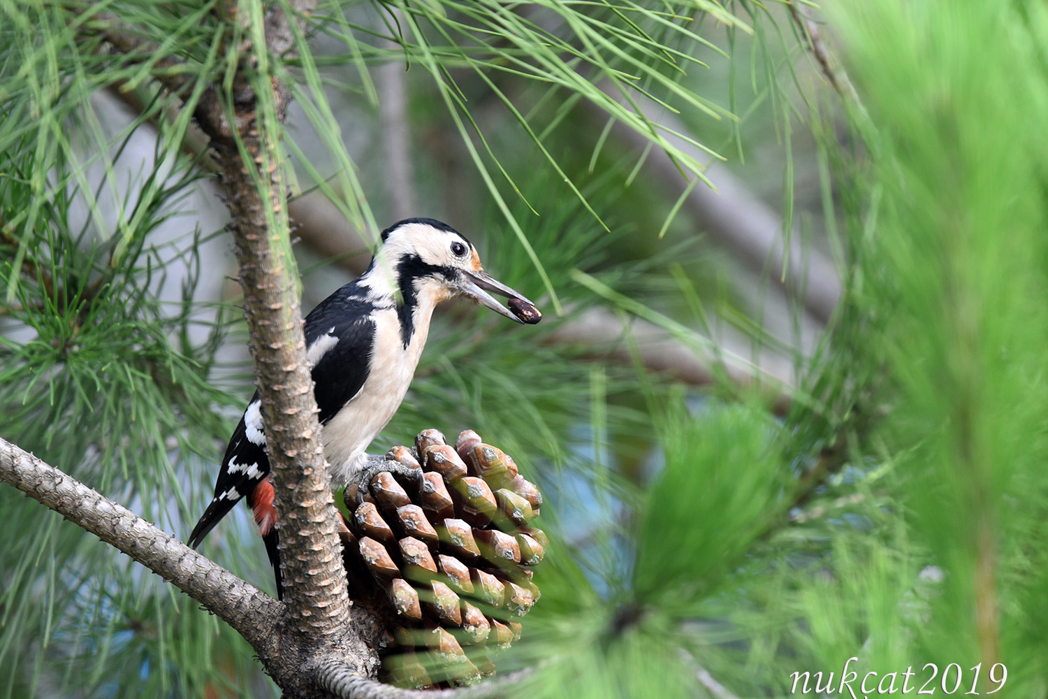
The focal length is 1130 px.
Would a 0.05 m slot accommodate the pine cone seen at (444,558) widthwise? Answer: No.
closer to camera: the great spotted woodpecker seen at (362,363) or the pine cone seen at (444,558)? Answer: The pine cone.
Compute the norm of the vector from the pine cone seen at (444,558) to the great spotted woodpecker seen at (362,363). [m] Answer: About 0.140 m.
